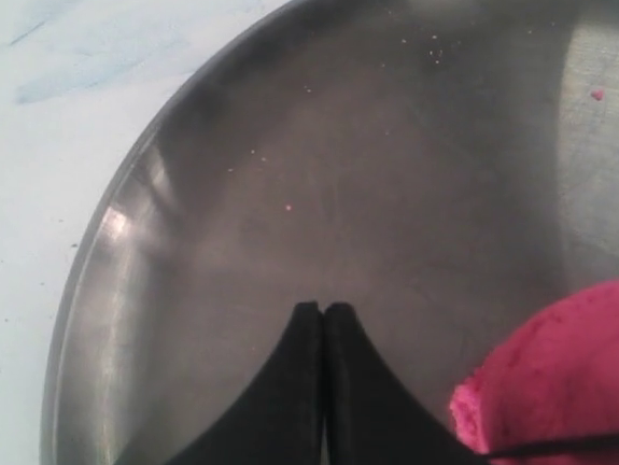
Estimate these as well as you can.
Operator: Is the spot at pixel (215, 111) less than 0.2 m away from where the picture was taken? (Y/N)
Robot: Y
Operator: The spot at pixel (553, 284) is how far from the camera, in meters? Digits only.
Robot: 0.137
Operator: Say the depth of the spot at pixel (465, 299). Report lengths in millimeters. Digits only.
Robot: 138
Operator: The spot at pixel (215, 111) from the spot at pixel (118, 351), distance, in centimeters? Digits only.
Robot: 7.6
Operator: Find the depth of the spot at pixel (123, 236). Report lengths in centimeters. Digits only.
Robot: 15.8
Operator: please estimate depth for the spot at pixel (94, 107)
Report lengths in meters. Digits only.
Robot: 0.189
